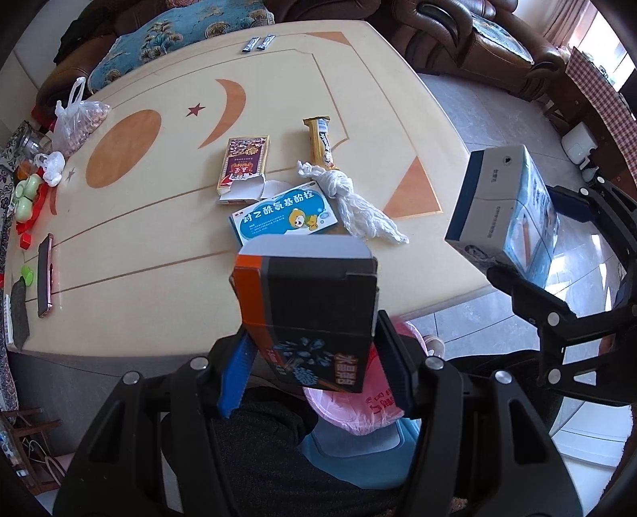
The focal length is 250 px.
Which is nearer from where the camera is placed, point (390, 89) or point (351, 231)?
point (351, 231)

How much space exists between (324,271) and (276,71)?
0.492 metres

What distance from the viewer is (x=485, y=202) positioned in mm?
102

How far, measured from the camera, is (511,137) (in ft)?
3.216

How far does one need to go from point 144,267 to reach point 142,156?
211mm

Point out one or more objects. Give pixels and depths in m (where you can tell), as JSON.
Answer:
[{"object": "torn maroon box", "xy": [244, 167], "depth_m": 0.298}, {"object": "blue medicine box", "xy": [287, 212], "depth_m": 0.281}, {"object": "phone", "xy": [44, 274]}, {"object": "cream table", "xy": [157, 238], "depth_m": 0.294}, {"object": "crumpled white tissue", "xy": [354, 202], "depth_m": 0.291}, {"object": "gold snack wrapper", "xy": [320, 141], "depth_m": 0.306}]

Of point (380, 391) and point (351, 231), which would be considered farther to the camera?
point (380, 391)

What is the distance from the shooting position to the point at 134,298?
0.272 m

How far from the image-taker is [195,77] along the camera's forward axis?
1.271ft

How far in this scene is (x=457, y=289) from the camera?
288mm

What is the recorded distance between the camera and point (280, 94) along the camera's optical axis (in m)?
0.364

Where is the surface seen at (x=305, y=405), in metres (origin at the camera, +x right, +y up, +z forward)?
(-0.032, -0.368, 0.537)

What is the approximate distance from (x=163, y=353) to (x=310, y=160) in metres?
0.330

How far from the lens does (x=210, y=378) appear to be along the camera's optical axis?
7.1 cm

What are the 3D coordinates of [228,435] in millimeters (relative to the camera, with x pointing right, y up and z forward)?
(-125, -247, 260)

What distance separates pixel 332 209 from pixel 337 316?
0.753ft

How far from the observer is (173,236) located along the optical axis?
0.295 m

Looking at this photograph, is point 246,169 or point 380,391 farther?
point 380,391
